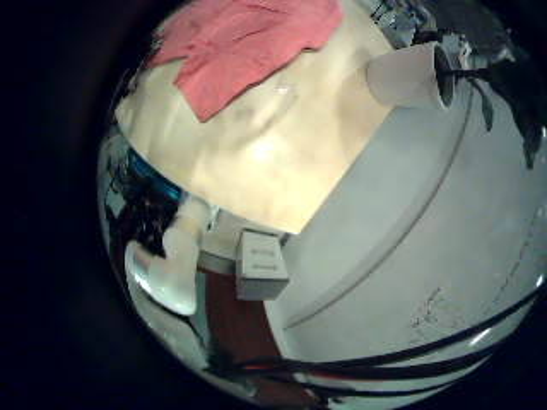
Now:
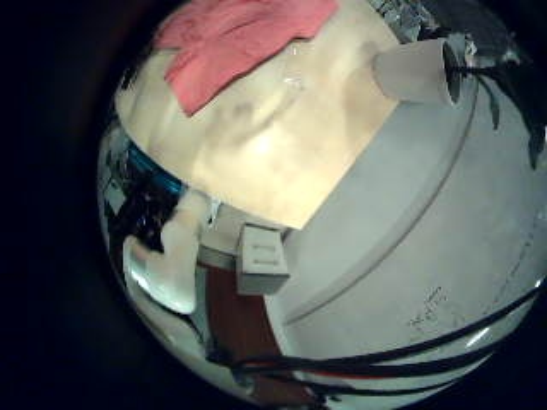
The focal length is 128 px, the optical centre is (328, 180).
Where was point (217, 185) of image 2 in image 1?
[216, 192]
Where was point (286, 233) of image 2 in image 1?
[284, 237]
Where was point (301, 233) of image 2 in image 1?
[300, 235]
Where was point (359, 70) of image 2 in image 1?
[353, 77]
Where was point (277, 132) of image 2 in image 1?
[274, 139]
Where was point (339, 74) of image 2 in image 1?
[333, 81]
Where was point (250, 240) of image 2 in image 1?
[249, 245]
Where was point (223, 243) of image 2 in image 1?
[222, 248]
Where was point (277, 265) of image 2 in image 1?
[277, 270]
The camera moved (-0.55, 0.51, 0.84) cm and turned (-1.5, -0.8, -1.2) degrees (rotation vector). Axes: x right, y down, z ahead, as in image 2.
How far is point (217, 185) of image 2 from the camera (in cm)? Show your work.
Same point in image 1: (216, 192)
Lens distortion: too large to triangulate
Estimated depth ≈ 26.0 cm
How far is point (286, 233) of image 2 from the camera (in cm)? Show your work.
Same point in image 1: (284, 237)
Lens distortion: small
With the camera's turn undone = (284, 237) rotated by (1.5, 0.8, 1.2) degrees = (285, 232)
Parallax in x = 285 - 286 = -1 px, too small to triangulate
Estimated depth ≈ 132.8 cm
